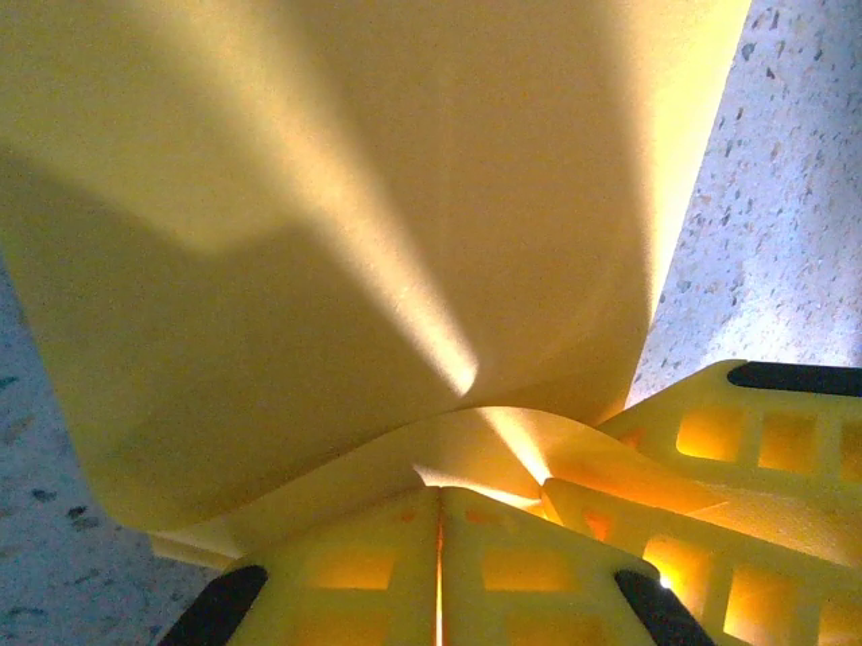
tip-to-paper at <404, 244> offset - left: 0.2 inches / up: 2.0 inches / forward: 0.0 inches
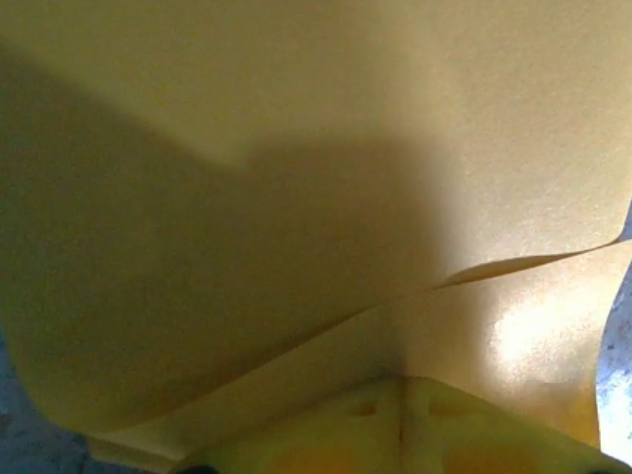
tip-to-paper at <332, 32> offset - left: 0.3 inches / up: 2.3 inches / back: 0.0 inches
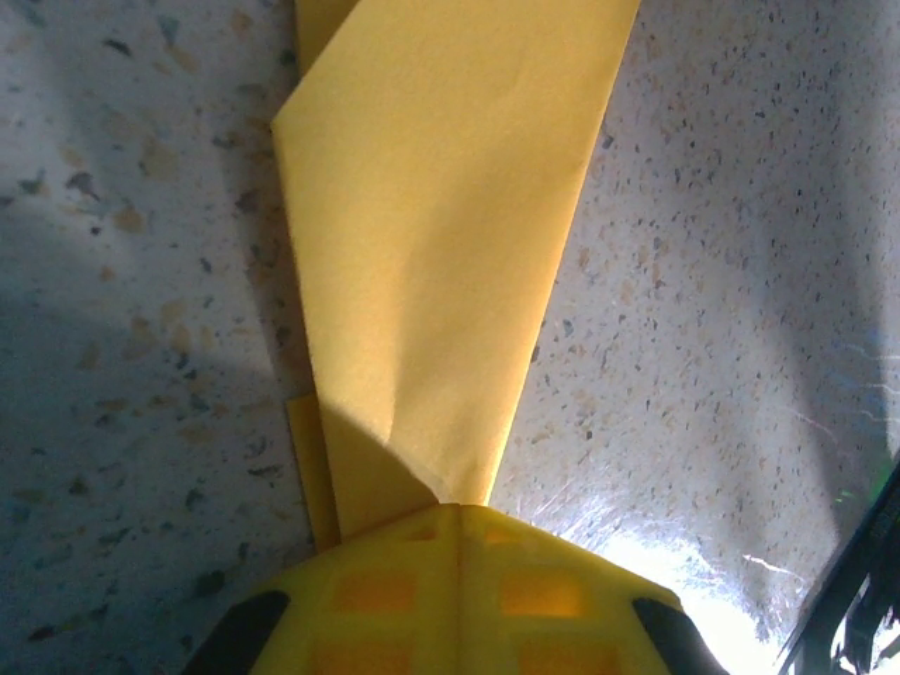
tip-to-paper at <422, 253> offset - left: 0.2 inches / up: 1.9 inches / forward: 0.2 inches
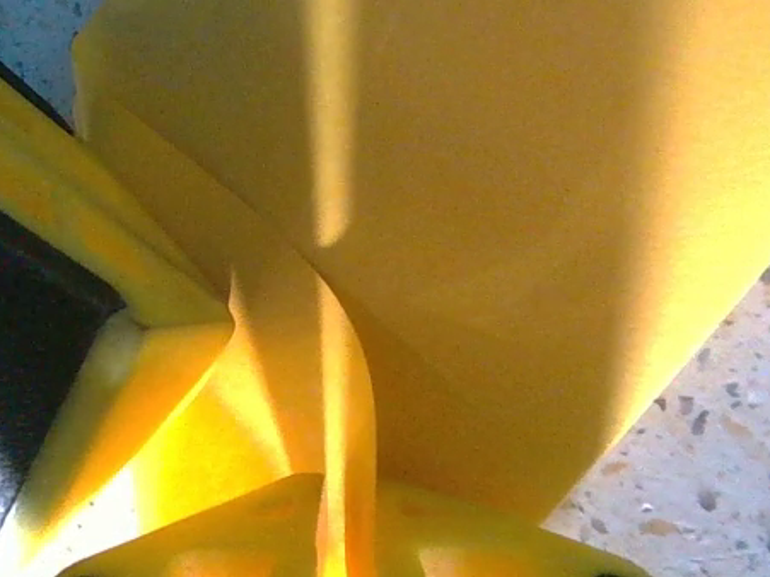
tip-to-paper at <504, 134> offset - right: 0.8 inches / up: 1.9 inches / forward: 0.5 inches
